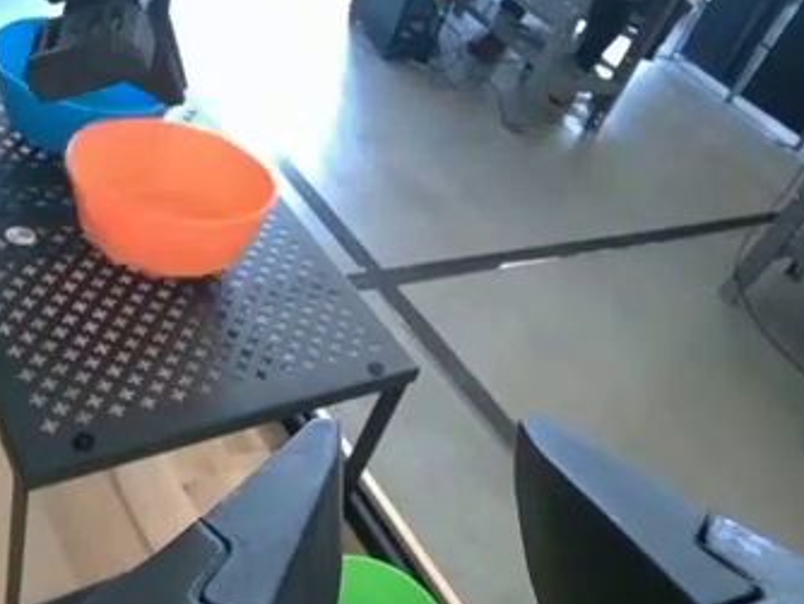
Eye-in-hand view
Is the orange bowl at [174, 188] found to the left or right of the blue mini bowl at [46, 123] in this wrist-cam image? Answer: Right
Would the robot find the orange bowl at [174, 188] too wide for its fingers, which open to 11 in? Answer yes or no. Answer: No
